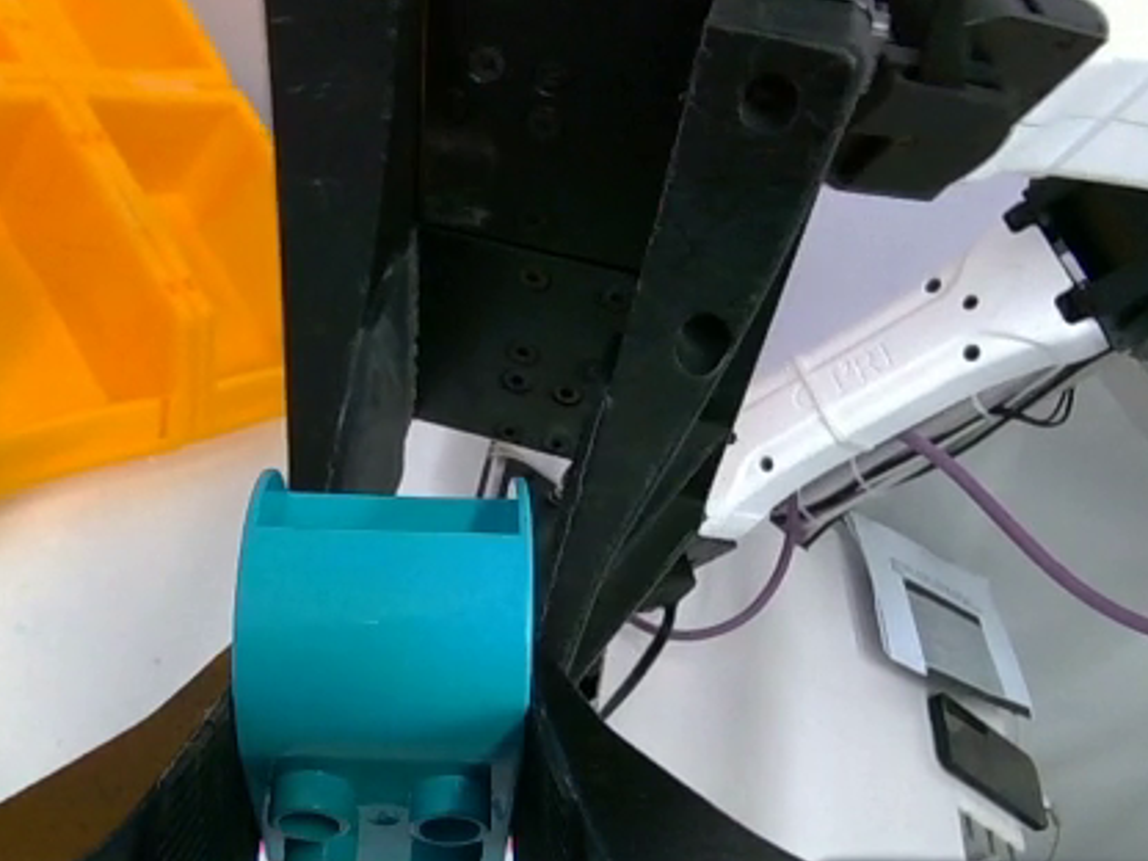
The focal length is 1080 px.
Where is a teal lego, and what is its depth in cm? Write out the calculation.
Location: (384, 611)
Edges: (234, 676), (528, 696)
Apparent span = sqrt((528 - 234)^2 + (696 - 676)^2) = 295 px
Actual span ≈ 3.1 cm
Depth = focal length * actual span / apparent span = 1080 * 3.1 / 295 = 11.3 cm
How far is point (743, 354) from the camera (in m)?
0.16
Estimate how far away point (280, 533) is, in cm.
11.8
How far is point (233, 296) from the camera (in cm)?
62.7
